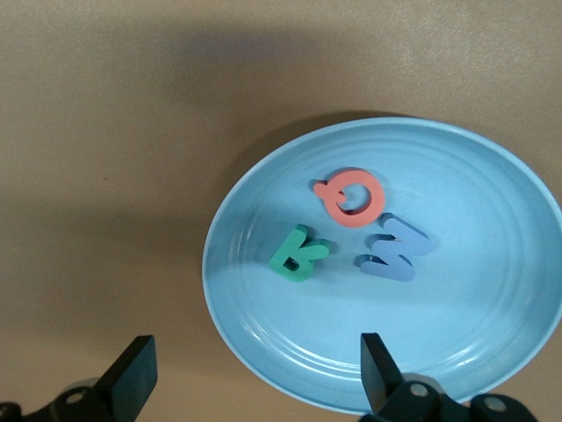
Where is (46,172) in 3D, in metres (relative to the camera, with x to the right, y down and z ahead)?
(-0.147, -0.024, 0.217)

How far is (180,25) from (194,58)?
0.016m

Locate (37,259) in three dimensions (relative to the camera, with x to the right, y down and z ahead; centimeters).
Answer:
(-17.4, 3.4, 24.7)

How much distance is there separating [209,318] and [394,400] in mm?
172

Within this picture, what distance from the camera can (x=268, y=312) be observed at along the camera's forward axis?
230 millimetres

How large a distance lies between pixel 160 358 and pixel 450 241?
22.6 cm

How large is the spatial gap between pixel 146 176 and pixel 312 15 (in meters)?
0.128

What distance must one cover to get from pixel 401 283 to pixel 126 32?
207 mm

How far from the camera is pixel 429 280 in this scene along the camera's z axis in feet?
0.680

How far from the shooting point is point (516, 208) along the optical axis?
17.5cm

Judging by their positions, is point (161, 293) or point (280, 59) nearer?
point (280, 59)

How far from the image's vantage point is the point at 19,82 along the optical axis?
196 millimetres

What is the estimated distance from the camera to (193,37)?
0.572 feet

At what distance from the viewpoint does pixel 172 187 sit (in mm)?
209

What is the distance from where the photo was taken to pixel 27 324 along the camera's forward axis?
275mm

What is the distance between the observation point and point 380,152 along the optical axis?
0.179m

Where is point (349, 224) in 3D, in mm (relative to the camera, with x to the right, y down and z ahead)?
(38, 7, 194)

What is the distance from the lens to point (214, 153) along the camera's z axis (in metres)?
0.197

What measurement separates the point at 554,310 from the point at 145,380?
20.2 cm

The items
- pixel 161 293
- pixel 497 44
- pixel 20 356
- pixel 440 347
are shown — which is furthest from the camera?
pixel 20 356

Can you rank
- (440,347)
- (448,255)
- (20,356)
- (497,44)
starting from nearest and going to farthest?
(497,44), (448,255), (440,347), (20,356)

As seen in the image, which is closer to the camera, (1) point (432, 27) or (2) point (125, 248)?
(1) point (432, 27)
